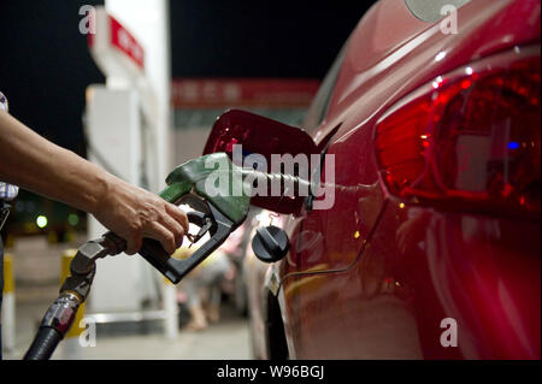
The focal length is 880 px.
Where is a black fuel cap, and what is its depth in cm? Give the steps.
Location: (270, 243)
Edge pixels: (252, 242), (289, 244)
Span in the image = √((289 - 252)² + (244 - 242)²) = 37 px
Real span ≈ 6.3 cm
Depth = focal length × real span / span in the image = 880 × 6.3 / 37 = 149.8 cm
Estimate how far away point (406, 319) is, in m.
1.177
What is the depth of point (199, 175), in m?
1.398
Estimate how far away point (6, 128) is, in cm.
125.5
